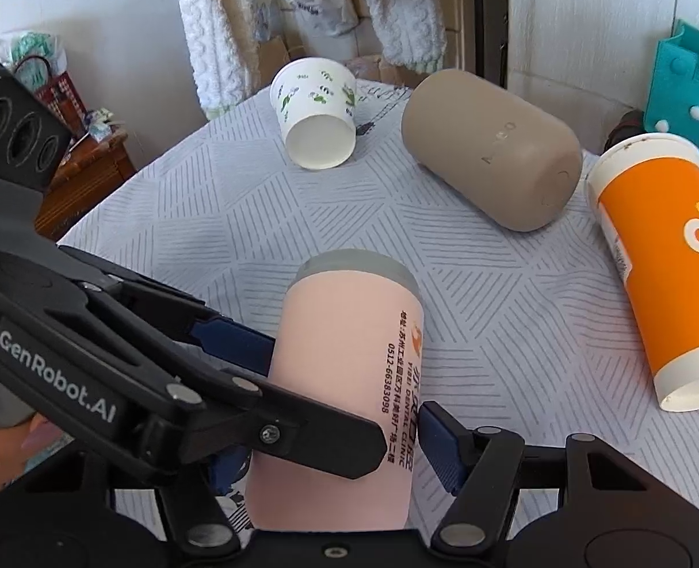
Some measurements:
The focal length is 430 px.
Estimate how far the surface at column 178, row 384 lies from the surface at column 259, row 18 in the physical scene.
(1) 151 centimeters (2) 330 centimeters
(1) 151 centimeters
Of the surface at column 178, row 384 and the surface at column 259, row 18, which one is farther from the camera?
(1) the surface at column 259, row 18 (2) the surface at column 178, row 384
(1) the surface at column 259, row 18
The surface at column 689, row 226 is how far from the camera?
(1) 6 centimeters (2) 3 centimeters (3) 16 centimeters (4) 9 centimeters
(3) 16 centimeters
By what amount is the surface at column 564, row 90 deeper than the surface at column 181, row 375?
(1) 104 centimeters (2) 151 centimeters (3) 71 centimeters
(3) 71 centimeters
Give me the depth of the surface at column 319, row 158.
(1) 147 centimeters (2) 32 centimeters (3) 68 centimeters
(2) 32 centimeters
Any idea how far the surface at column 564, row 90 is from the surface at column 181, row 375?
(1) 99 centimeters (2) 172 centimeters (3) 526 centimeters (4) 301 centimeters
(1) 99 centimeters
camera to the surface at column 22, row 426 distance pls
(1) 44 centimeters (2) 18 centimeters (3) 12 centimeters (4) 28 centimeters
(3) 12 centimeters
